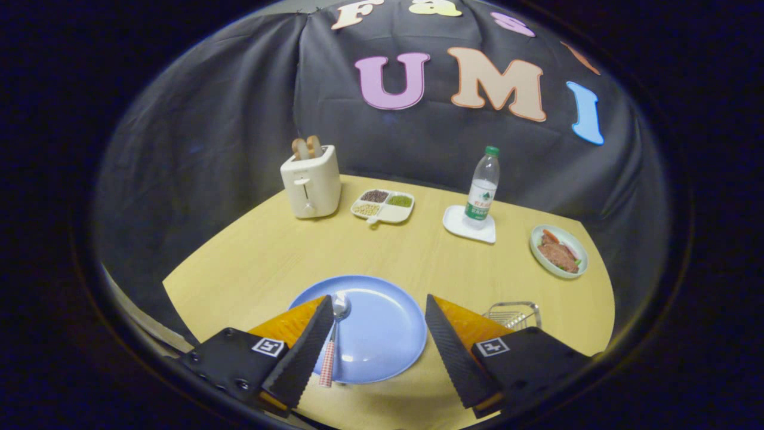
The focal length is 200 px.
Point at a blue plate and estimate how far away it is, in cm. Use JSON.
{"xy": [380, 339], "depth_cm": 23.6}
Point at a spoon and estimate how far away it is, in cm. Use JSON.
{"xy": [341, 302], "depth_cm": 28.6}
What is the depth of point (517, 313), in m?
0.252
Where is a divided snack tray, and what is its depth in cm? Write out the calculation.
Location: (378, 211)
Endpoints: (351, 206), (413, 206)
Apparent size = 413 − 351 = 62 px
True size ≈ 17.4 cm
Depth = focal length × true size ÷ apparent size = 200 × 17.4 ÷ 62 = 56.1 cm
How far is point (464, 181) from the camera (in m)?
0.664
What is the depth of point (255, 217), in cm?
52.4
